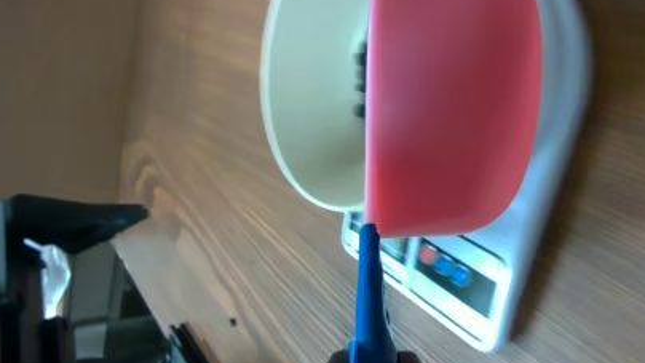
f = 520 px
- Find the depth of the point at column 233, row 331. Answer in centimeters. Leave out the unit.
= 59.3
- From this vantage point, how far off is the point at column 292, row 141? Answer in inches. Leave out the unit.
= 12.5
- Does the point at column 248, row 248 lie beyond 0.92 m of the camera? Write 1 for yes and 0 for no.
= 0
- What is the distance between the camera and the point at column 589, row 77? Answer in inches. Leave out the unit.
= 9.9
